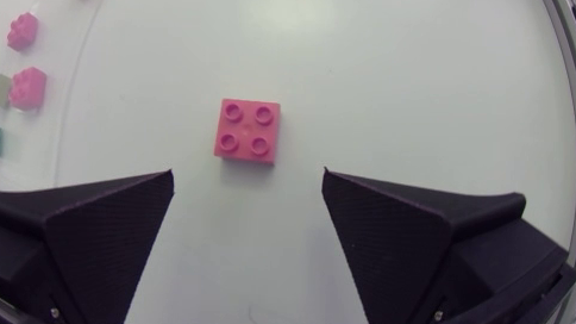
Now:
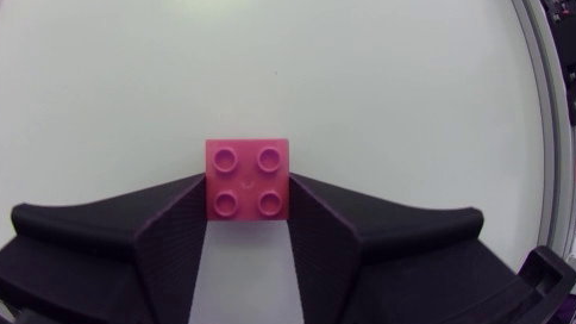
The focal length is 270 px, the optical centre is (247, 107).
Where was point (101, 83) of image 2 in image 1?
[192, 63]
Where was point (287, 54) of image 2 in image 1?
[340, 57]
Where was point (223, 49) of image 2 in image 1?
[290, 49]
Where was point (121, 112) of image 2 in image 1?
[205, 86]
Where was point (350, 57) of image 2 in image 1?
[391, 66]
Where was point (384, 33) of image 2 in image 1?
[423, 50]
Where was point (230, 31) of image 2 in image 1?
[297, 36]
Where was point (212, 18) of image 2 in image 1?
[284, 25]
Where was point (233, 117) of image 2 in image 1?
[292, 100]
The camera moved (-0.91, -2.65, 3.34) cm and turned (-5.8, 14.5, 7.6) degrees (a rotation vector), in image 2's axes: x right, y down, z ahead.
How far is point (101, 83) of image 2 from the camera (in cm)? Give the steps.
In image 1: (192, 63)
Lens distortion: too large to triangulate
Depth by eye ≈ 12.7 cm
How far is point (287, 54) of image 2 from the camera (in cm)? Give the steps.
In image 1: (340, 57)
Lens distortion: small
Without the rotation = (340, 57) rotated by (5.8, -14.5, -7.6) degrees = (261, 24)
Parallax in y = 24 - 54 = -30 px
Pixels from centre = 24 - 107 = -83 px
Depth = (focal length · move down - pixels from centre · move ahead) / parallax = (270 · (-2.65) - (-83) · 3.34) / (-30) = (-715.5 - (-277.22)) / (-30) = -438.28 / (-30) = 14.6 cm
